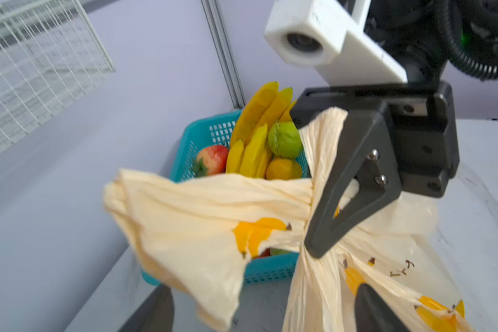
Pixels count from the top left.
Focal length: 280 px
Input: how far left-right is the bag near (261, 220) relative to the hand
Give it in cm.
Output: left by 0.1 centimeters
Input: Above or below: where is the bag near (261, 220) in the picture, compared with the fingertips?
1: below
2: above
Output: 2
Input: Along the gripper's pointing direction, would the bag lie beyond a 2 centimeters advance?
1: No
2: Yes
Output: 2
